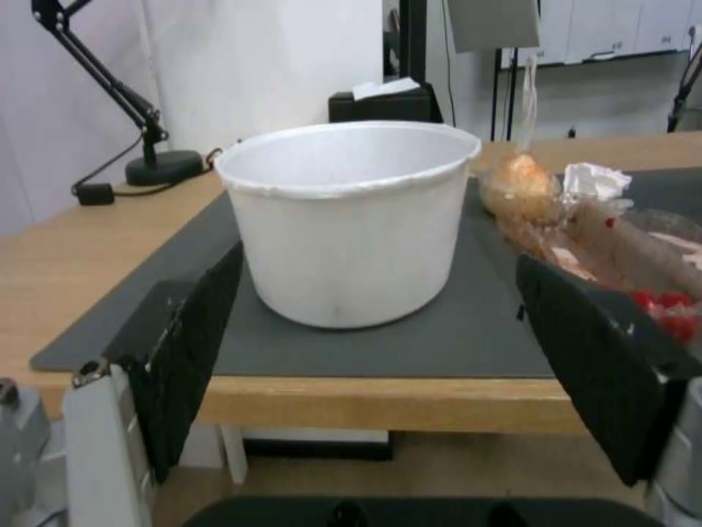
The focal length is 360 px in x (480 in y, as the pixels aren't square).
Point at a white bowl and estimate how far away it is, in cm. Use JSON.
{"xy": [350, 220], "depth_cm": 23.0}
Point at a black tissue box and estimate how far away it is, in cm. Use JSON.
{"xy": [381, 103], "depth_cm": 66.3}
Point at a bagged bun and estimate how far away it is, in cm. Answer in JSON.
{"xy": [521, 186], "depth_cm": 40.3}
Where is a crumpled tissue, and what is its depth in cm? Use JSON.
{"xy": [594, 180], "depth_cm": 42.1}
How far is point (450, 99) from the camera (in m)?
2.722
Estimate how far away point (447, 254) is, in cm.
29.3
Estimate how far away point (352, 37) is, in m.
0.796
